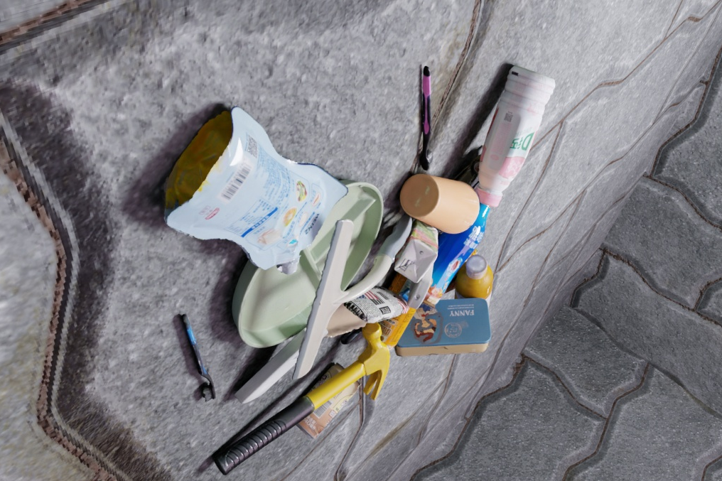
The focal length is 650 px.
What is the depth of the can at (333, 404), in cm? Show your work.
Endpoints: (357, 380), (308, 435)
Real span ~ 11.9 cm
Apparent span = sqrt((357 - 308)**2 + (435 - 380)**2) = 74 px
Depth = focal length * real span / apparent span = 650 * 11.9 / 74 = 104.5 cm
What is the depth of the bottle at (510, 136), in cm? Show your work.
Endpoints: (533, 71), (484, 204)
Real span ~ 20.3 cm
Apparent span = sqrt((533 - 484)**2 + (204 - 71)**2) = 142 px
Depth = focal length * real span / apparent span = 650 * 20.3 / 142 = 92.9 cm
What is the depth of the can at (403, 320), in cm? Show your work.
Endpoints: (428, 270), (391, 347)
Real span ~ 14.0 cm
Apparent span = sqrt((428 - 391)**2 + (347 - 270)**2) = 85 px
Depth = focal length * real span / apparent span = 650 * 14.0 / 85 = 107.1 cm
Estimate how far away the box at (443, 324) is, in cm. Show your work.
Endpoints: (397, 342), (490, 337)
Real span ~ 16.4 cm
Apparent span = sqrt((490 - 397)**2 + (342 - 337)**2) = 93 px
Depth = focal length * real span / apparent span = 650 * 16.4 / 93 = 114.6 cm
